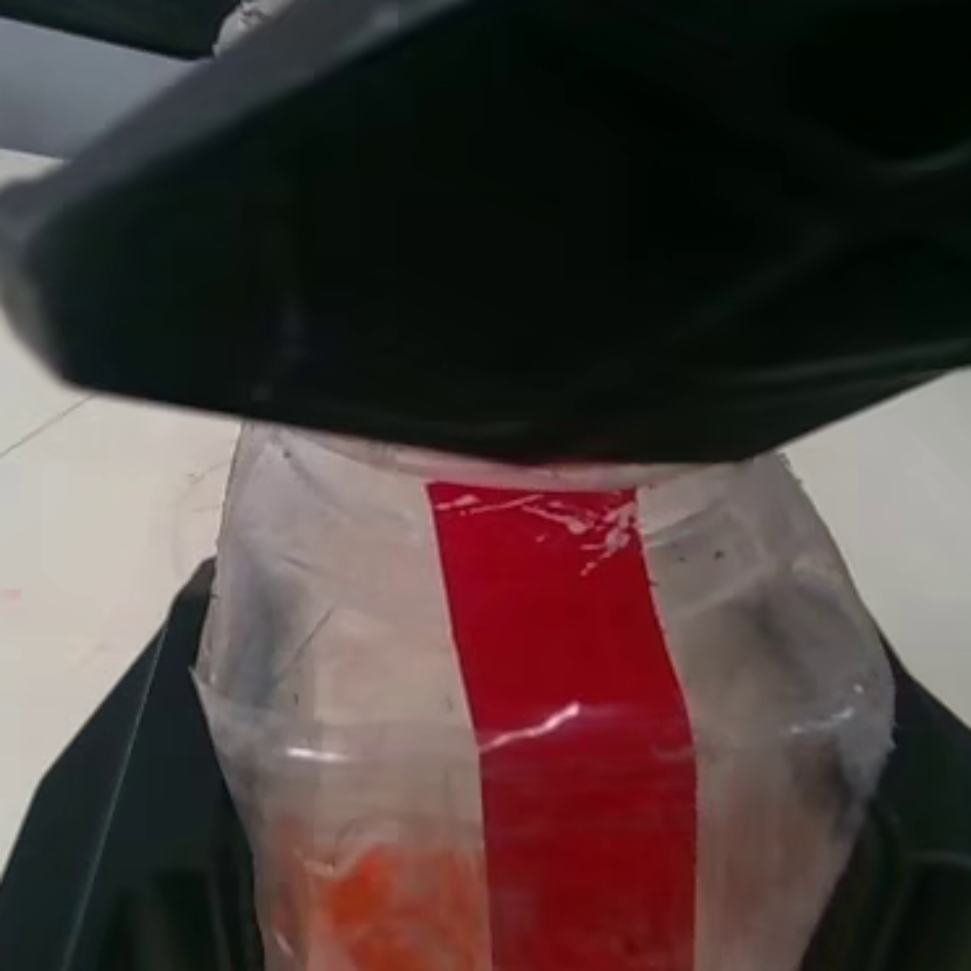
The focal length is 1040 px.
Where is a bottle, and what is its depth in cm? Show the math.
Pixel: (550, 723)
Endpoints: (221, 755), (869, 792)
Size in the image = √((869 - 221)² + (792 - 755)²) = 649 px
True size ≈ 3.8 cm
Depth = focal length · true size / size in the image = 1040 · 3.8 / 649 = 6.1 cm
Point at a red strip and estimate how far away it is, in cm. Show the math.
Pixel: (558, 632)
Endpoints: (482, 796), (695, 771)
Size in the image = √((695 - 482)² + (796 - 771)²) = 214 px
True size ≈ 1.2 cm
Depth = focal length · true size / size in the image = 1040 · 1.2 / 214 = 5.8 cm
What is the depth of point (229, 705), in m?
0.063
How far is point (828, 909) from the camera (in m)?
0.062
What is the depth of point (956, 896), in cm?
5.8
